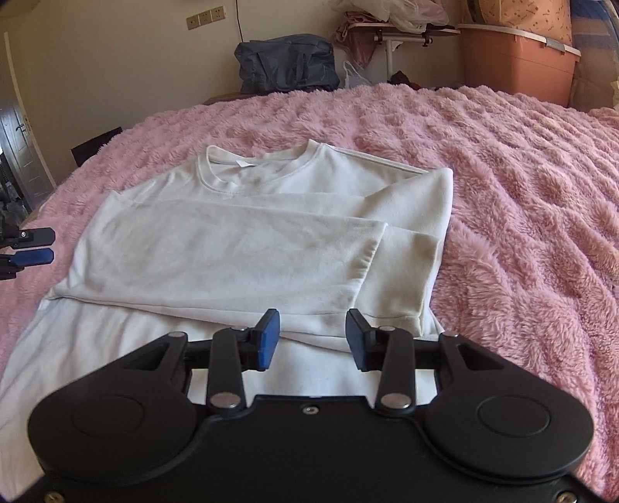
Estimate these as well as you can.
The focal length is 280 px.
**Let me know how far beyond the spot at (444, 405) the spot at (173, 26) sits along the viewing direction. Tell me briefly.**
Something like 1193 mm.

**Which is further off, the spot at (397, 197) or the spot at (391, 98)? Answer in a sentence.**
I'd go with the spot at (391, 98).

**Work out how far the spot at (84, 220) is from the spot at (397, 197). Answer in a sentence.**
I'd say 513 mm.

**If I'm looking through this camera, how far away is the spot at (84, 220)? Answer in a sentence.**
Its depth is about 401 mm.

**i need the depth for the spot at (369, 136)
Tell me briefly.**
Estimated at 416 mm.

